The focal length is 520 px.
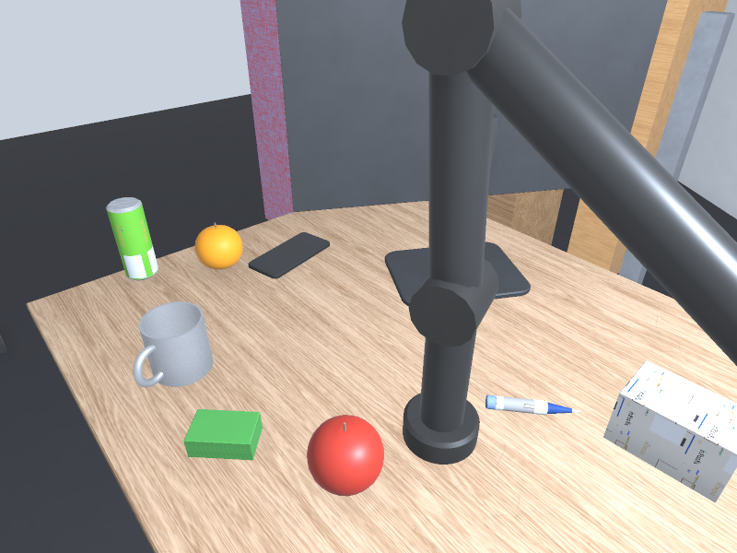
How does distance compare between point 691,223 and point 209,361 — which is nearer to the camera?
point 691,223

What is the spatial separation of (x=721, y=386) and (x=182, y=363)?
70.0 cm

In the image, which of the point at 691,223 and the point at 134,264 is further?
the point at 134,264

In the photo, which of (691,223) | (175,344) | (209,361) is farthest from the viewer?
(209,361)

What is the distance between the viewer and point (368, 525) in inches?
20.54

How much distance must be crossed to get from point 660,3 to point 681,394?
1.745 ft

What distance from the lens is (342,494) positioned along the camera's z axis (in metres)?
0.524

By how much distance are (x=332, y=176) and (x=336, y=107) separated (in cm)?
9.9

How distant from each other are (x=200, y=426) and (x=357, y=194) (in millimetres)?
393

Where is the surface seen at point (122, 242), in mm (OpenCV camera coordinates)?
(-400, -55, 848)

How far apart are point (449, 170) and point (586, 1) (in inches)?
18.17

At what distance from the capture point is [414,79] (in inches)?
27.99

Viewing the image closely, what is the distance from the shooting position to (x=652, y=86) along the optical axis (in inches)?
77.04

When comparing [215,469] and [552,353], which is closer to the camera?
[215,469]

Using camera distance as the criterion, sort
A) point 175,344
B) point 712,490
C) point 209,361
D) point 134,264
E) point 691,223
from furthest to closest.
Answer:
point 134,264 > point 209,361 > point 175,344 > point 712,490 > point 691,223

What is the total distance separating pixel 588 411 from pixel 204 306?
22.65 inches

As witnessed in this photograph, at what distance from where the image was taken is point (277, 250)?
3.157 ft

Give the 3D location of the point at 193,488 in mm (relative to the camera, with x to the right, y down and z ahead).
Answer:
(-187, 226, 557)

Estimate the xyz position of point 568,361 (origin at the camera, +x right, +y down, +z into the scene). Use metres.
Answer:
(0.278, 0.118, 0.724)

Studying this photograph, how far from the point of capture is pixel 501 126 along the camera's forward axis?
30.46 inches

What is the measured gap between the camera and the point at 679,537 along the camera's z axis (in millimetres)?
512

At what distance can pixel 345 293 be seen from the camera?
861 millimetres

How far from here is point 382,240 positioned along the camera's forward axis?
101.2 cm
